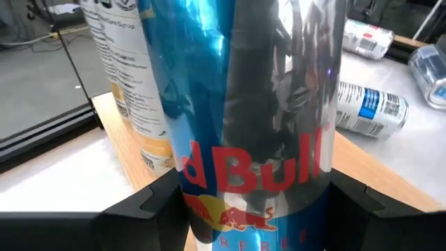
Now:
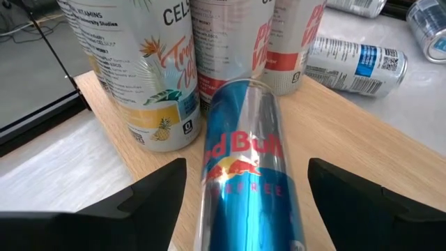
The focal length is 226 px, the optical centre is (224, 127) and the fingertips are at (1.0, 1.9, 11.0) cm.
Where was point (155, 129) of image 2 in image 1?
[166, 157]
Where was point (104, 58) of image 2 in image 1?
[130, 92]
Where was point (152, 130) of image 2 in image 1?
[163, 158]
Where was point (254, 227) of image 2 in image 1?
out of view
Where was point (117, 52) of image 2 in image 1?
[143, 89]
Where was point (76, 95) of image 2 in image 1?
[90, 113]
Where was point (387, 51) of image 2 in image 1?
[389, 96]
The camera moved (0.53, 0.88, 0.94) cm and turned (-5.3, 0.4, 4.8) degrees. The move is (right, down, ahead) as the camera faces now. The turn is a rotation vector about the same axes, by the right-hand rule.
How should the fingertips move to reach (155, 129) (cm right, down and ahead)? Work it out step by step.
Match in image 1: (166, 157)
Lens distortion: small
Without the rotation = (166, 157) rotated by (5.3, -0.4, -4.8) degrees = (167, 141)
Shift in x = 167 − 155 = 12 px
Pixels from centre = 167 − 224 = -57 px
Depth = (focal length × move right − pixels from centre × move ahead) ÷ shift = (226 × 0.53 − (-57) × 0.94) ÷ 12 = (119.78 − (-53.58)) ÷ 12 = 173.36 ÷ 12 = 14.4 cm
Right of the camera = (x − centre x) × depth ÷ focal length = (155 − 224) × 14.4 ÷ 226 = -4.4 cm
Down from the camera = (y − centre y) × depth ÷ focal length = (129 − 127) × 14.4 ÷ 226 = 0.1 cm
From the fingertips = (right, down, depth) − fingertips = (-4.4, 0.1, 14.4) − (1.0, 1.9, 11.0) = (-5.4, -1.8, 3.4) cm
Between the fingers? no
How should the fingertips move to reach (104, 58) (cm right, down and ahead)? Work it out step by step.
Match in image 1: (130, 92)
Lens distortion: small
Without the rotation = (130, 92) rotated by (5.3, -0.4, -4.8) degrees = (123, 78)
Shift in y = 78 − 58 = 20 px
Pixels from centre = 78 − 127 = -49 px
Depth = (focal length × move down − pixels from centre × move ahead) ÷ shift = (226 × 0.88 − (-49) × 0.94) ÷ 20 = (198.88 − (-46.06)) ÷ 20 = 244.94 ÷ 20 = 12.2 cm
Right of the camera = (x − centre x) × depth ÷ focal length = (104 − 224) × 12.2 ÷ 226 = -6.5 cm
Down from the camera = (y − centre y) × depth ÷ focal length = (58 − 127) × 12.2 ÷ 226 = -3.7 cm
From the fingertips = (right, down, depth) − fingertips = (-6.5, -3.7, 12.2) − (1.0, 1.9, 11.0) = (-7.5, -5.6, 1.2) cm
Between the fingers? no
